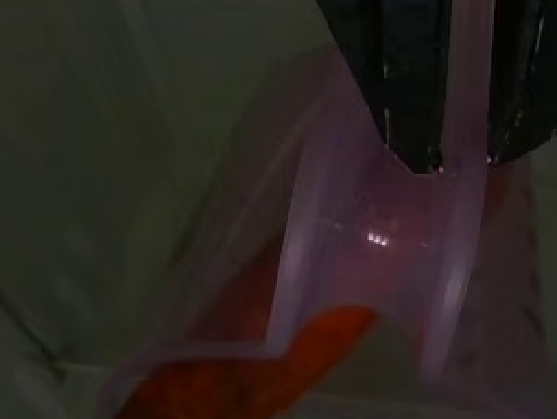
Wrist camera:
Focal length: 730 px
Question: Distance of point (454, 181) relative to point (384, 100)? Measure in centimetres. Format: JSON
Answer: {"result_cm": 2.6}

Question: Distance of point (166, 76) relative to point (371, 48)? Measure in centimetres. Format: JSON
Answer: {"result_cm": 42.1}

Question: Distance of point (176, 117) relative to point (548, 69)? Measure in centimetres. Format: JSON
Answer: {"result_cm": 44.4}

